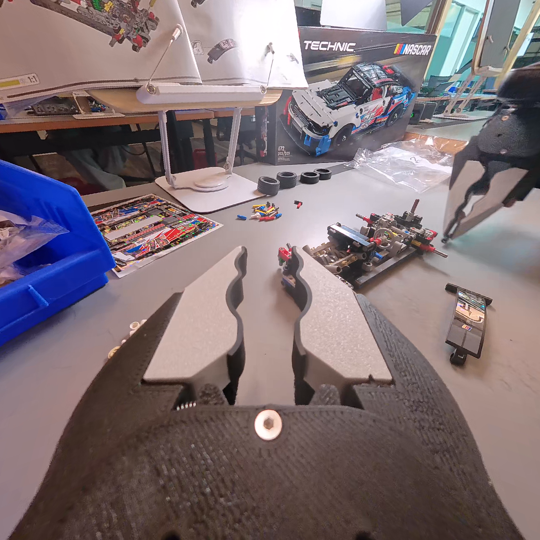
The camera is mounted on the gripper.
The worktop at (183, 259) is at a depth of 0.290 m.
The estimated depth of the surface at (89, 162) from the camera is 1.616 m.
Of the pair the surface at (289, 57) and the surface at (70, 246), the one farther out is the surface at (289, 57).
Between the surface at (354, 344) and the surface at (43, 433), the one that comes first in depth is the surface at (354, 344).
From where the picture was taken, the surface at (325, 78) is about 0.516 m away.
